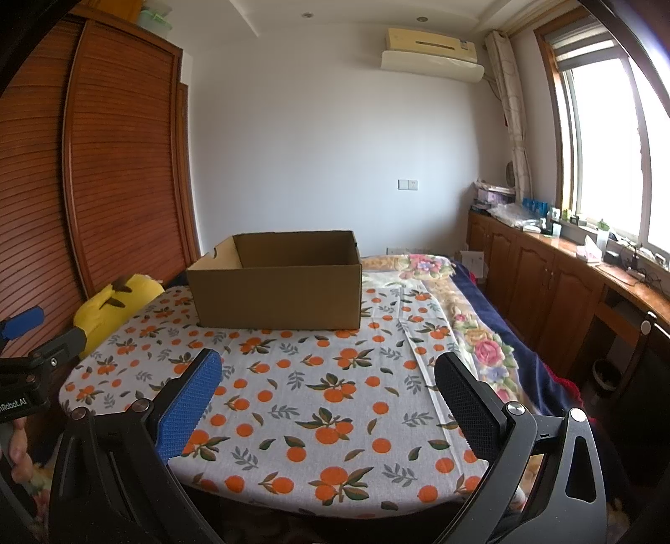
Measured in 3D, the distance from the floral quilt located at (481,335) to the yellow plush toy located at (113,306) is 1.24 m.
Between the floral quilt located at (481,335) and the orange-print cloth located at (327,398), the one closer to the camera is the orange-print cloth.
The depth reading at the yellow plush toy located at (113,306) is 0.61 m.
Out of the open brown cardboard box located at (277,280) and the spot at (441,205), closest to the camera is the open brown cardboard box located at (277,280).
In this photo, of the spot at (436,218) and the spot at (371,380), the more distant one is the spot at (436,218).
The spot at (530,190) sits 1.47 m from the camera.
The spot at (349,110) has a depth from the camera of 1.78 m.
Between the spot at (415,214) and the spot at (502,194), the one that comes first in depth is the spot at (502,194).
